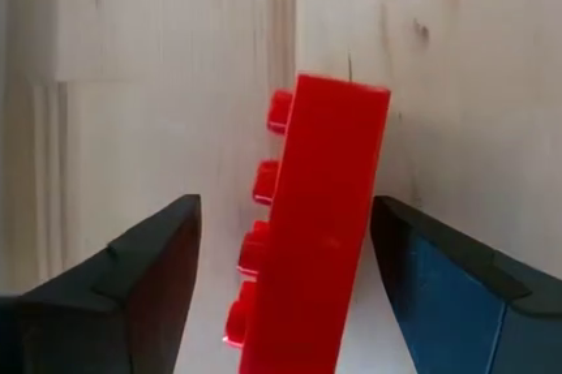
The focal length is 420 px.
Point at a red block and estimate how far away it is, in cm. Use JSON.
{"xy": [320, 205], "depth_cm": 8.3}
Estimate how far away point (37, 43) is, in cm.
12.5
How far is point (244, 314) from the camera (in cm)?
8.7
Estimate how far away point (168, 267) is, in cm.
7.8
